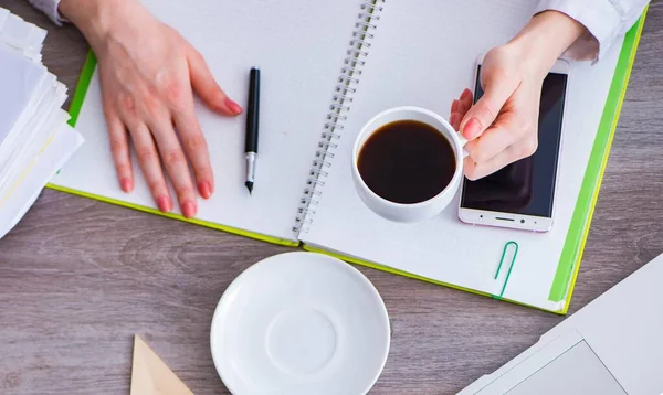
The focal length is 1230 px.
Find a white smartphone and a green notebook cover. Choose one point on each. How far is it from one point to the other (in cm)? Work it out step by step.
White smartphone: at (525, 175), depth ~ 100.0 cm
Green notebook cover: at (578, 216), depth ~ 99.5 cm
Difference in the image plane ~ 5.4 cm
Depth difference = 100.0 - 99.5 = 0.5 cm
Distance = sqrt(difference in the image plane**2 + depth difference**2) = sqrt(5.4**2 + 0.5**2) = 5.4 cm
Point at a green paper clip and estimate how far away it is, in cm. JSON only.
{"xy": [509, 267], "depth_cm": 98.8}
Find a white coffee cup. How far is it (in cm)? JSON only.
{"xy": [413, 207], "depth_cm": 85.9}
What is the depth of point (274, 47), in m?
1.067
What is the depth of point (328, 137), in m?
1.030
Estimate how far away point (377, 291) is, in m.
0.983
